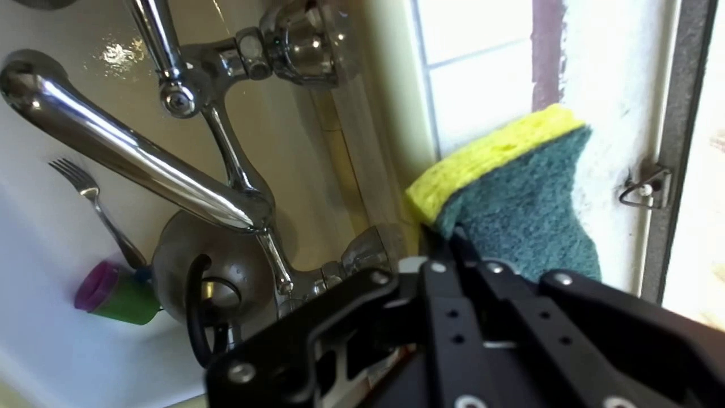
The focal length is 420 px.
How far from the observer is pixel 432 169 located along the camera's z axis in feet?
0.529

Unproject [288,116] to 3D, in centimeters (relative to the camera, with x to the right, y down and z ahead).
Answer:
(-8.7, -10.0, 46.7)

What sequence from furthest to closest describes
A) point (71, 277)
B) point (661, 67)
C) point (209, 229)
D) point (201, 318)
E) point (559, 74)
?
1. point (71, 277)
2. point (209, 229)
3. point (201, 318)
4. point (661, 67)
5. point (559, 74)

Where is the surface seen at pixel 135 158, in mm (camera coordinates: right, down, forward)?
(-127, -26, 230)

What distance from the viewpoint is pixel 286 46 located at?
26.0 centimetres

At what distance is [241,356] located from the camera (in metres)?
0.089

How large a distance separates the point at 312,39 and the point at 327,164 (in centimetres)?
23.0

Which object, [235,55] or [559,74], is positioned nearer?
[559,74]

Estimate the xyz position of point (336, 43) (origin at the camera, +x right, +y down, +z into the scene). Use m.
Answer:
(-0.018, -0.098, 0.251)

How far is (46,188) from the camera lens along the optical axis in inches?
22.03

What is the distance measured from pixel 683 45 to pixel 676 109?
0.113 feet

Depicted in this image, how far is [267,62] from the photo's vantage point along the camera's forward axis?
0.877 feet

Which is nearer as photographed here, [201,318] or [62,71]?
[62,71]

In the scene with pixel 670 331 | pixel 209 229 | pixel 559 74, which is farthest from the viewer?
pixel 209 229

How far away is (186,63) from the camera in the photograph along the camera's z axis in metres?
0.218

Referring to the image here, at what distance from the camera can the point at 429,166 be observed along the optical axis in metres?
0.175

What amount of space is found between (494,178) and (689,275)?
0.740 feet

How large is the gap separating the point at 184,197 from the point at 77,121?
0.227 ft

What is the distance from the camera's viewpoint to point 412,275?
0.432 feet

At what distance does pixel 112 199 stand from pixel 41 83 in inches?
17.63

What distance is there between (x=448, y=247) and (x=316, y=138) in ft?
1.116

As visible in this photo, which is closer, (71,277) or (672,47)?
(672,47)

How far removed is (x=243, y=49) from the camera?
0.262m
